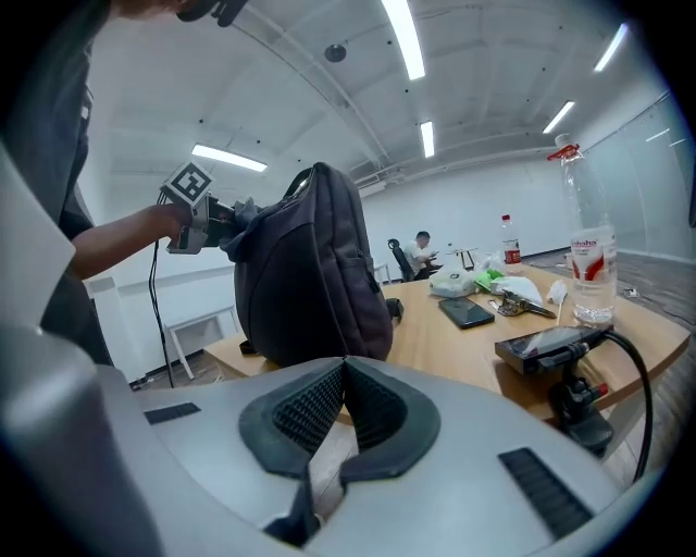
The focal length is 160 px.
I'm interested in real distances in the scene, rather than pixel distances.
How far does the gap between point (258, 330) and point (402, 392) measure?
277 millimetres

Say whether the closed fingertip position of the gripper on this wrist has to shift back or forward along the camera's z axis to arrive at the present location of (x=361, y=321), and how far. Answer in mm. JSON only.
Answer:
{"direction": "forward", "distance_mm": 127}

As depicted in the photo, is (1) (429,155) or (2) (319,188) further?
(1) (429,155)

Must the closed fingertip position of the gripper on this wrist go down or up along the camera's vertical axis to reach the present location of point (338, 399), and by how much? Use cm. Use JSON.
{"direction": "down", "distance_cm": 3.0}

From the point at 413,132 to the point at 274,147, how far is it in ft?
10.19

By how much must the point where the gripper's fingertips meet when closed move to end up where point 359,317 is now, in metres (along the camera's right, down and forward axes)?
(0.028, 0.006, 0.127)

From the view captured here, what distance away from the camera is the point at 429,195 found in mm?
3851

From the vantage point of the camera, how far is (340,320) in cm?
21.7

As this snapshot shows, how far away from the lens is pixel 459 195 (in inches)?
136.02

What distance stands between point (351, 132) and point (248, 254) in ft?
11.44

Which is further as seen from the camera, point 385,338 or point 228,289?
point 228,289

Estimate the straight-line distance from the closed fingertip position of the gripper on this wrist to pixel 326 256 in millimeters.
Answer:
144

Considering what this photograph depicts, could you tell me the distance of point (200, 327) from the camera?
7.890ft

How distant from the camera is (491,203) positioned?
308.6 cm

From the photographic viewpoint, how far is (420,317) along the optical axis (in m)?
0.41

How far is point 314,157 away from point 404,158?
2.28 m

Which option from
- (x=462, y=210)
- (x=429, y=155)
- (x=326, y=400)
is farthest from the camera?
(x=462, y=210)

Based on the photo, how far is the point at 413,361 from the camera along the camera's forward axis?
0.793 ft

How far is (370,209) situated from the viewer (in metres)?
4.77

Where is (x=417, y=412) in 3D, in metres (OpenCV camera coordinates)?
(0.028, 0.053, 0.050)

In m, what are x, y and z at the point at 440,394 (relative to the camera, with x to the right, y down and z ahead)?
(0.043, 0.053, 0.059)

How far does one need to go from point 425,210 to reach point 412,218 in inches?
15.97

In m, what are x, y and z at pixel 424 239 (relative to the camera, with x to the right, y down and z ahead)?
(1.274, -0.580, 2.448)

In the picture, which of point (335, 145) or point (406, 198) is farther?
point (406, 198)

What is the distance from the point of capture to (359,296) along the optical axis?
0.789 feet

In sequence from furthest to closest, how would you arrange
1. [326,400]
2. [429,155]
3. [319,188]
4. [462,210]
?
[462,210] → [429,155] → [319,188] → [326,400]

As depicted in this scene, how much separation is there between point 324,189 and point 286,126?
128.19 inches
